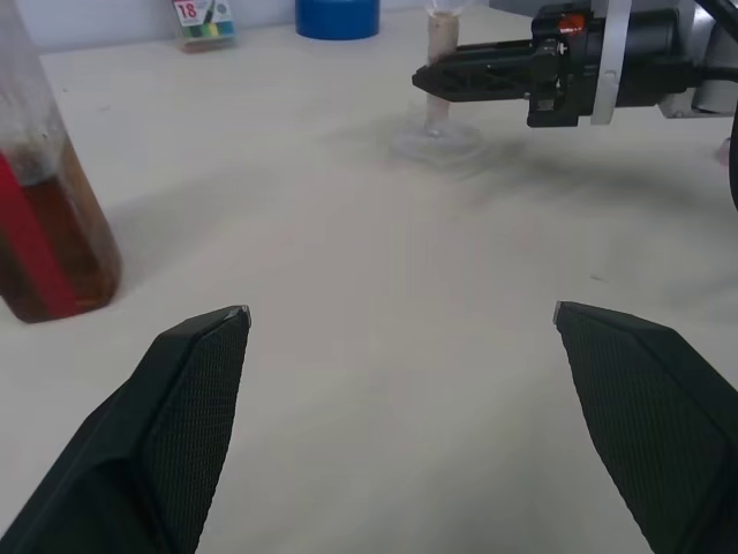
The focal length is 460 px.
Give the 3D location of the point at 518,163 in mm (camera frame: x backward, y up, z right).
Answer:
(-326, 83, 106)

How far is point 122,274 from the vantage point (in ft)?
0.747

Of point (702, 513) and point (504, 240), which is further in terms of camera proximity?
point (504, 240)

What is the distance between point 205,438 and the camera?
0.075 m

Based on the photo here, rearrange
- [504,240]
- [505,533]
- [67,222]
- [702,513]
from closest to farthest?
[702,513] → [505,533] → [67,222] → [504,240]

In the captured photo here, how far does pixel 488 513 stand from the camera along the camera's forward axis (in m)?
0.135

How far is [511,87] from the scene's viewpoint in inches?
10.08

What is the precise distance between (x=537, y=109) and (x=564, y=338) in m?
0.197

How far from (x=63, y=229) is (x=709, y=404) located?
0.692 ft

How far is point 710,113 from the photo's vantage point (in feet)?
0.763

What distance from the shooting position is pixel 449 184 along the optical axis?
0.990 feet

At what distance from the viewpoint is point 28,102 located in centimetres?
16.1

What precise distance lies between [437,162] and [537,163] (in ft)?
0.236

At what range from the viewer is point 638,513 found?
7.4 centimetres

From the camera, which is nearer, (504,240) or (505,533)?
(505,533)

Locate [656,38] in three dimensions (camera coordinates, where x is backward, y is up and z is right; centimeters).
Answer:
(-22.7, 12.1, 14.4)
